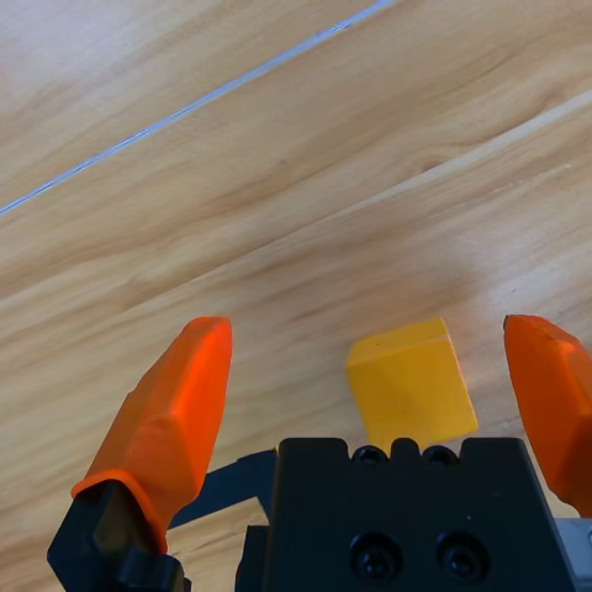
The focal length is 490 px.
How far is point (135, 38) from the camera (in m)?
0.20
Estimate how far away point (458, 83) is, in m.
0.19
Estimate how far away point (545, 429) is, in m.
0.12
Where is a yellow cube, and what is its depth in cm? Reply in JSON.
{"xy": [407, 385], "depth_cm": 17.5}
